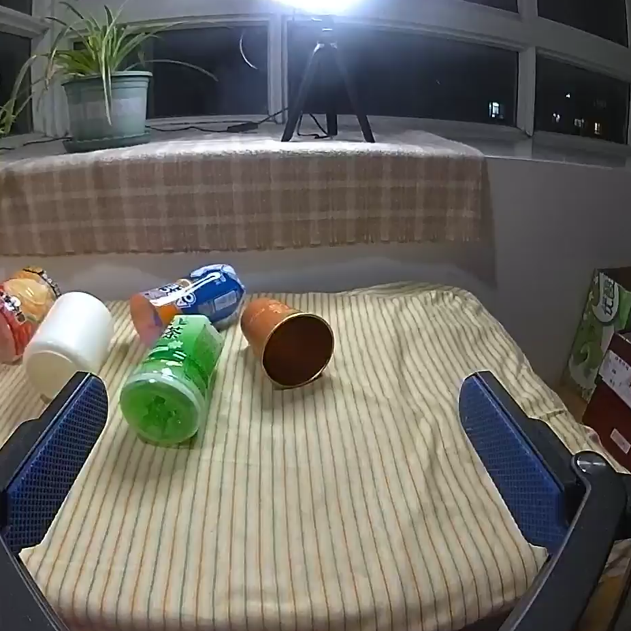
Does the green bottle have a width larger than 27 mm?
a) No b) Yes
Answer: b
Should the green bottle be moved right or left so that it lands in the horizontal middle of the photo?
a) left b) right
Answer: b
